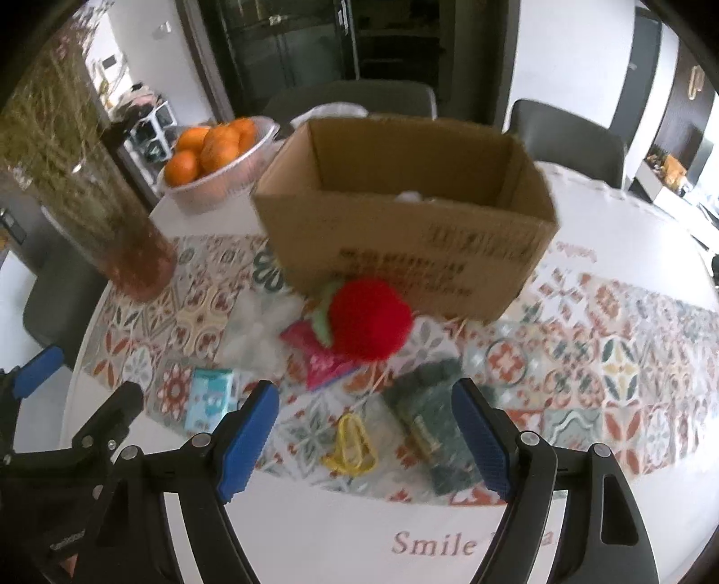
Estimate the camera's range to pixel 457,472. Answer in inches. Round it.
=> 8 inches
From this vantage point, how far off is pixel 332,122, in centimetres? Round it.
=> 25 centimetres
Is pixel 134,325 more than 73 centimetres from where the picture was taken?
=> no
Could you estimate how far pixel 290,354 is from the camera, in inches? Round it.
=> 11 inches
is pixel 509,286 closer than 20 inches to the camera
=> yes
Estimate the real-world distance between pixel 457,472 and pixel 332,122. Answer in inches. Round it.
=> 14 inches
